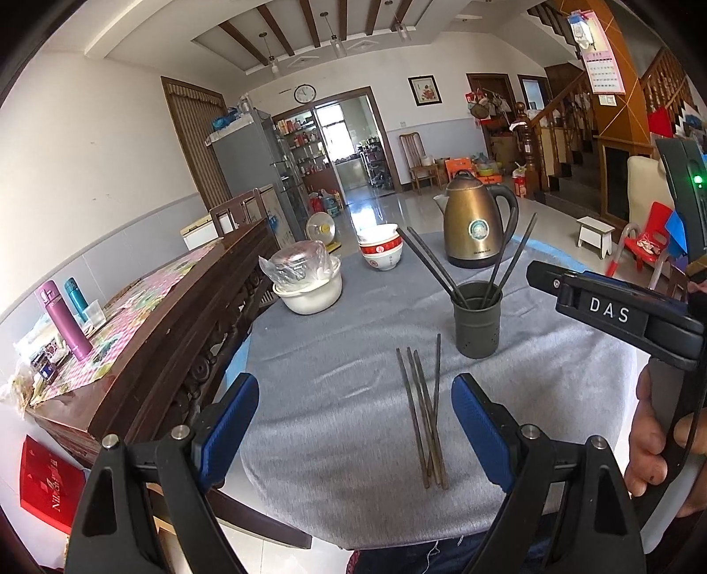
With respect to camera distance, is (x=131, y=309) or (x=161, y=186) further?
(x=161, y=186)

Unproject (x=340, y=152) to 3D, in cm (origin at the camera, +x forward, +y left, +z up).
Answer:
(437.2, 23.2, 273.8)

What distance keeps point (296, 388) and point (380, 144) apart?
489.1 centimetres

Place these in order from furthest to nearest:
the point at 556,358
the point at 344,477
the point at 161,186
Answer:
the point at 161,186 > the point at 556,358 > the point at 344,477

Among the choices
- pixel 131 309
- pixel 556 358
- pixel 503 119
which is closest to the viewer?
pixel 556 358

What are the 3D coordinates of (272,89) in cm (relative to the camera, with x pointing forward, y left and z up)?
(340.3, 136.9, 364.3)

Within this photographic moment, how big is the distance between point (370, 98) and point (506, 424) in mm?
4989

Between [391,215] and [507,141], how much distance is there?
8.781ft

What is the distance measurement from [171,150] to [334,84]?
10.384 feet

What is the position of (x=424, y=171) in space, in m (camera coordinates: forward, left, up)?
(4.107, -1.221, 2.235)

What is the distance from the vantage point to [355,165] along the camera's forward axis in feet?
14.919

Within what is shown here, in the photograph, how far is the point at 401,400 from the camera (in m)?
0.377

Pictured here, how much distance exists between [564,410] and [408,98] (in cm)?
499.8

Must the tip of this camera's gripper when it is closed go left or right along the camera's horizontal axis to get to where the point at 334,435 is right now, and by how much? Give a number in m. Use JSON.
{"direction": "left", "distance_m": 0.027}

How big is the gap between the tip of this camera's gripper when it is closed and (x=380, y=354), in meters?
0.355

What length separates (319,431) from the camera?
1.218 ft

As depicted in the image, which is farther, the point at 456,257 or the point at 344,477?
the point at 456,257

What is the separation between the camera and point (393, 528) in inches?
8.49

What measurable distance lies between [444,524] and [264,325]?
606 mm

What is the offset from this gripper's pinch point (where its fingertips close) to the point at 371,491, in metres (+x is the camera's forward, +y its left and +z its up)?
(0.136, -0.023, -0.190)

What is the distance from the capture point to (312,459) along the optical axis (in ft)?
1.084

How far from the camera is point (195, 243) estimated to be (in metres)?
1.677

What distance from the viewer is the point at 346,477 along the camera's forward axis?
0.961 feet

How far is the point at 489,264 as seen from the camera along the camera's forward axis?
0.602 meters

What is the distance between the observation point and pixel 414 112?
3.746 m

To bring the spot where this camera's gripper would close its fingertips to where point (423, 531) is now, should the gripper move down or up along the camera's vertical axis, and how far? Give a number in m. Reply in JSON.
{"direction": "down", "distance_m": 0.205}

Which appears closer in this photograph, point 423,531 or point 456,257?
point 423,531
